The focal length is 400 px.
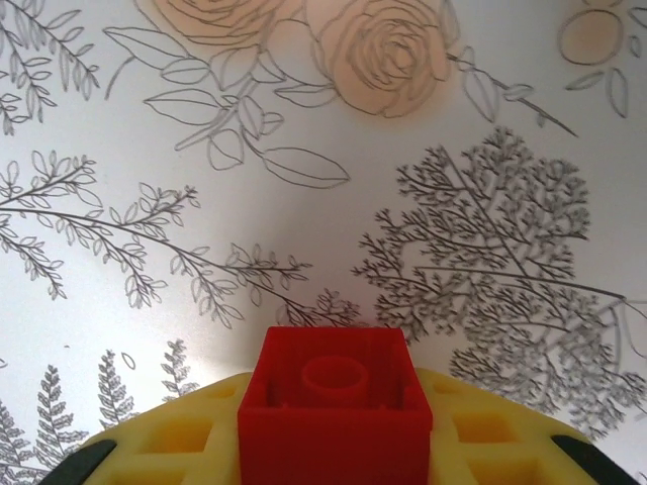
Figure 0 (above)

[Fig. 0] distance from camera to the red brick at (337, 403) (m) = 0.077
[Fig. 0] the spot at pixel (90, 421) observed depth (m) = 0.110
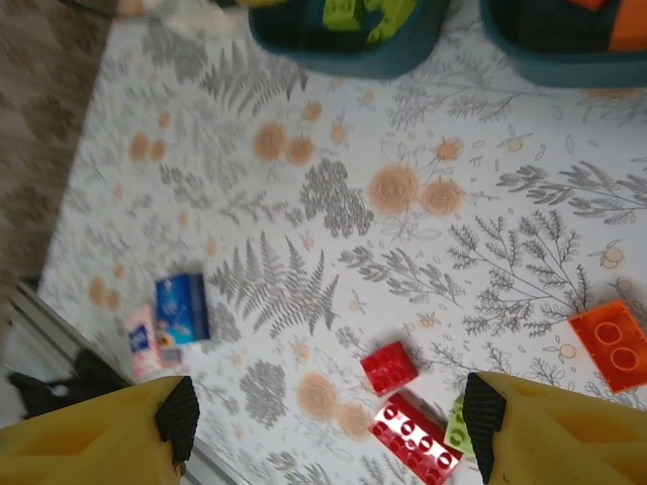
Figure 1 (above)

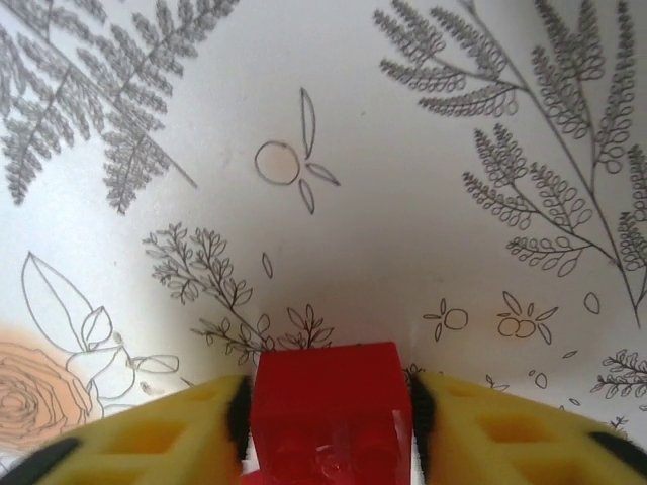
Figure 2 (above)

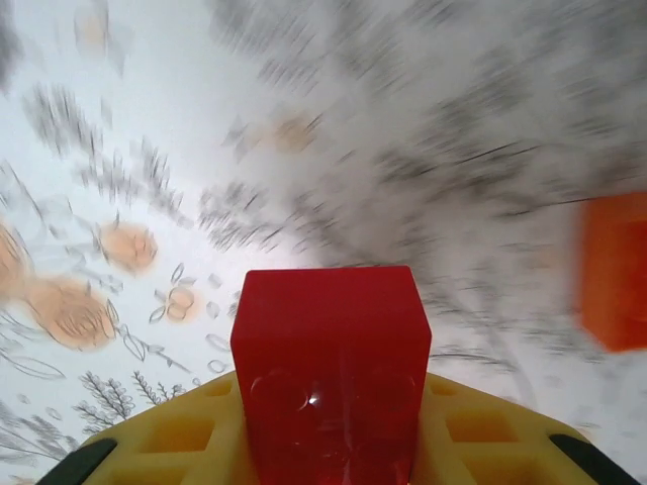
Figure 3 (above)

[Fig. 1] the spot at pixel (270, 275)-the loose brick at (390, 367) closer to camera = loose brick at (390, 367)
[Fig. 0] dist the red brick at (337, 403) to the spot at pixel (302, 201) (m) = 0.045
